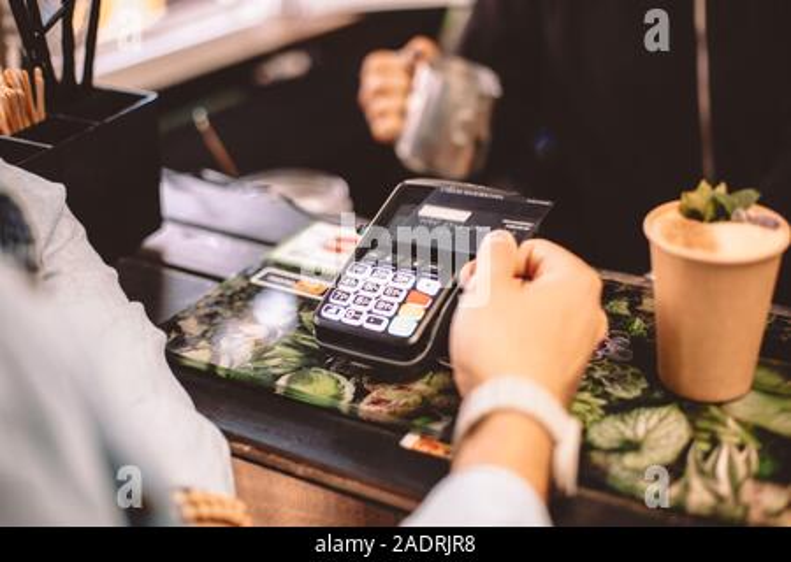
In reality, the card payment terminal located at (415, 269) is 7.3 cm wide.
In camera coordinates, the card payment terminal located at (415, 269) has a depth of 86.7 cm.
